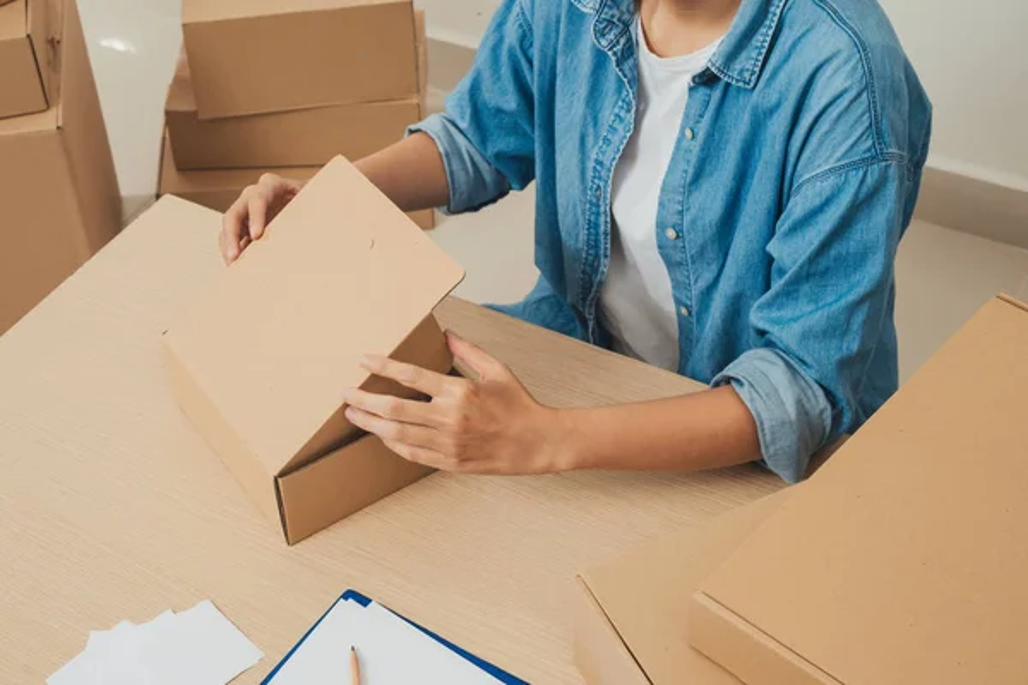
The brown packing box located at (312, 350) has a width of 0.7 ft.
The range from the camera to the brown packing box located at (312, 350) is 4.6 ft.
